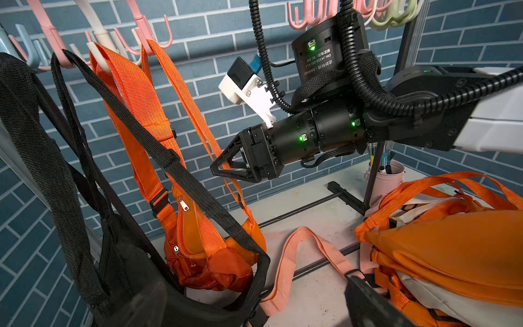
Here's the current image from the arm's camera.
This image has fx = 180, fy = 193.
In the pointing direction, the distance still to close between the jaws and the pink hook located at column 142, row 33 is 8.6 inches.
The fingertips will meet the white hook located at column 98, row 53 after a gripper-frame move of 7.2 inches to the left, 4.3 inches up and 7.4 inches forward.
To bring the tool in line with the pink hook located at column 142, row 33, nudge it left.
